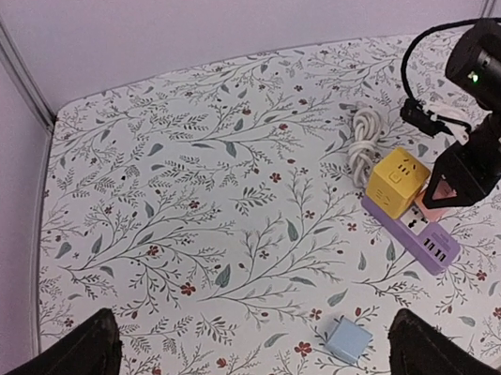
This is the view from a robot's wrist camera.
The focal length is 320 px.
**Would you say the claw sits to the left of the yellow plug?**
yes

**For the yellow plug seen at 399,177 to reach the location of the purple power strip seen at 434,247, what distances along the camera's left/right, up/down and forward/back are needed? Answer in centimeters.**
right: 6.2 cm, down: 9.4 cm and forward: 0.4 cm

